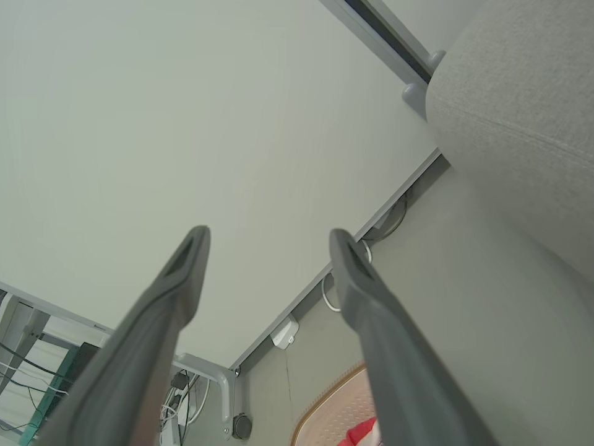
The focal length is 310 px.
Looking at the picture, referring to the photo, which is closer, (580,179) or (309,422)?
(580,179)

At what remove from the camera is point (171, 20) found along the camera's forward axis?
0.512 m

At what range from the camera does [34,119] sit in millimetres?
538

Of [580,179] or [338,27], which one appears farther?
[338,27]

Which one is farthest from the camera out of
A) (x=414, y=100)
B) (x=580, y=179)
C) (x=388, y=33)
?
(x=414, y=100)

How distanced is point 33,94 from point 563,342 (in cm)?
96.5

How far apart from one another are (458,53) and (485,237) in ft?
1.246

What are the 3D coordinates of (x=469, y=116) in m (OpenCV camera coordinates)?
(0.175, -0.109, 0.318)

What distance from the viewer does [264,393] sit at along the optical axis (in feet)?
2.929

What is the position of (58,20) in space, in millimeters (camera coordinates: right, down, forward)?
(-416, -355, 476)

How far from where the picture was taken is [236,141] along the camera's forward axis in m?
0.633

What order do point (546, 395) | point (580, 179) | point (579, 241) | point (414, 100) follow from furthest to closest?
1. point (414, 100)
2. point (546, 395)
3. point (579, 241)
4. point (580, 179)

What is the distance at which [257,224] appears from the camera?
73.6cm

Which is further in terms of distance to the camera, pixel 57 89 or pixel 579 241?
pixel 57 89

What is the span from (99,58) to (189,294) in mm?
635

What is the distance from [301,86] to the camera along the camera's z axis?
23.85 inches

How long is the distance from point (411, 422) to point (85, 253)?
2.735 ft

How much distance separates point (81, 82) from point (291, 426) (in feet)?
2.908

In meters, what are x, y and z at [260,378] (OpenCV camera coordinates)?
(-0.118, 0.492, 0.949)

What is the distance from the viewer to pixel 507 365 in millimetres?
474

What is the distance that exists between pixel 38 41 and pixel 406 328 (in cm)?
72.5

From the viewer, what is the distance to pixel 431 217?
29.26 inches

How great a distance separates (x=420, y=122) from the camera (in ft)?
2.260
